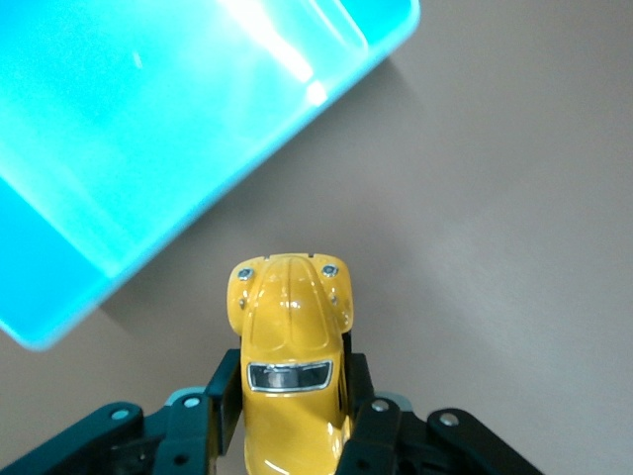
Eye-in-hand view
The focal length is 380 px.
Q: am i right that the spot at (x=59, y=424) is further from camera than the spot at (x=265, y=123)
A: yep
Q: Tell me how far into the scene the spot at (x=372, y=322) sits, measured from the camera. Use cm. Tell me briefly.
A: That's 36.1 cm.
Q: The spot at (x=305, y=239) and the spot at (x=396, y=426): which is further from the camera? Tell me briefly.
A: The farther one is the spot at (x=305, y=239).
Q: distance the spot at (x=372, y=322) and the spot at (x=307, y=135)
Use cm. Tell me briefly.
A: It's about 18.0 cm.
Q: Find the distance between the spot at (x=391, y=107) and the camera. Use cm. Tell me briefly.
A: Close to 30.9 cm.
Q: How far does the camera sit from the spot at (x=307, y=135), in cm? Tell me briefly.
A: 31.4 cm from the camera.
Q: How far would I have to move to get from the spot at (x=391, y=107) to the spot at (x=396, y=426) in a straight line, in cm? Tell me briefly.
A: 26.0 cm
